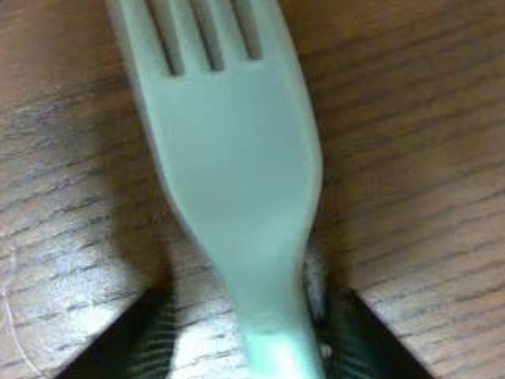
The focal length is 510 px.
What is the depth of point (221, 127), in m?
0.076
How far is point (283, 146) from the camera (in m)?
0.076
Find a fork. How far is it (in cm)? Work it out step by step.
Position in the image: (215, 73)
Edges: (162, 188), (318, 141)
Span in the image = √((318 − 162)² + (188 − 141)²) = 163 px
Real span ≈ 2.5 cm
Depth = focal length × real span / span in the image = 510 × 2.5 / 163 = 7.8 cm
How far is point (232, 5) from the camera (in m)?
0.074
